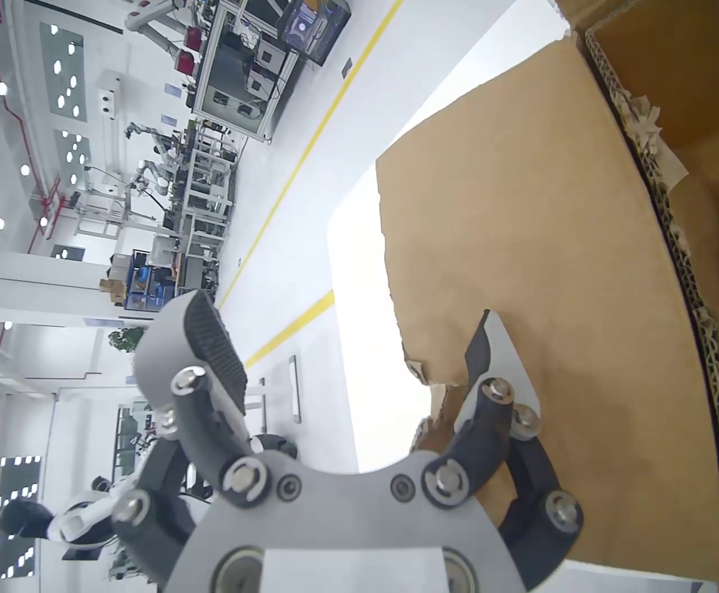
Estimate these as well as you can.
**Question:** Is the point at (60, 357) less than 2 m out from the lens?
[A] No
[B] Yes
**Answer:** A

**Question:** I'm trying to figure out if the point at (337, 352) or the point at (89, 426) is closer to the camera. Which?
[A] the point at (89, 426)
[B] the point at (337, 352)
**Answer:** B

**Question:** 1.2 m: is the point at (347, 228) farther than that from the camera?
[A] No
[B] Yes
**Answer:** A

**Question:** depth of the point at (176, 129)
[A] 9.9 m
[B] 2.4 m
[C] 1.2 m
[D] 4.9 m
**Answer:** D

**Question:** Which one is closer to the lens, the point at (198, 262) or the point at (358, 57), in this image?
[A] the point at (358, 57)
[B] the point at (198, 262)
**Answer:** A

